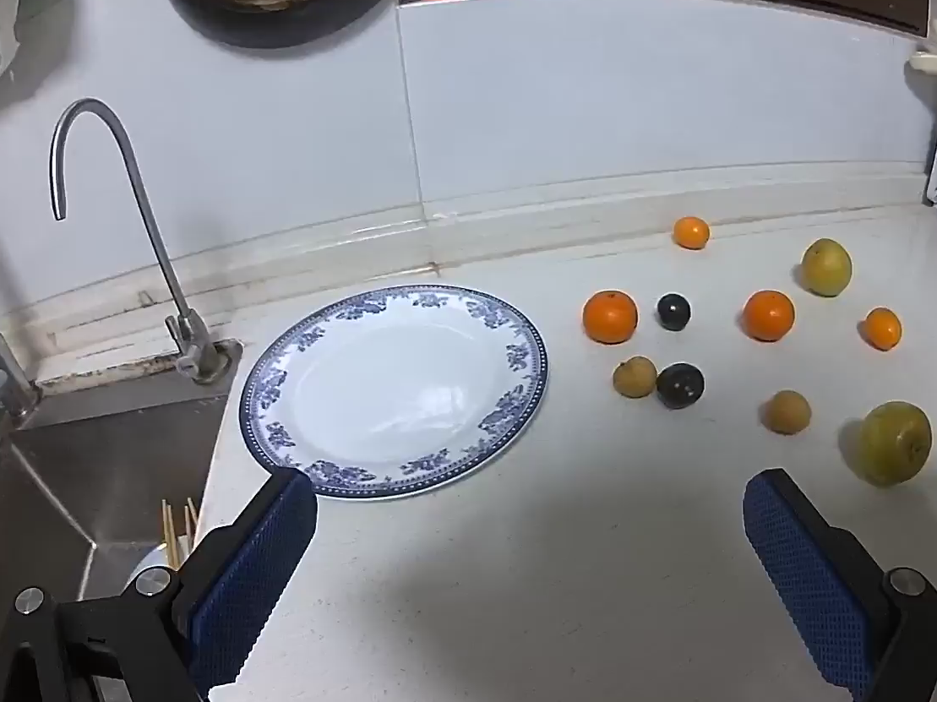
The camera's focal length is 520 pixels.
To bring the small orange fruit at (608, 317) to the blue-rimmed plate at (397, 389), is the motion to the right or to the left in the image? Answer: left
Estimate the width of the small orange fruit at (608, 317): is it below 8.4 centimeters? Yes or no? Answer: yes
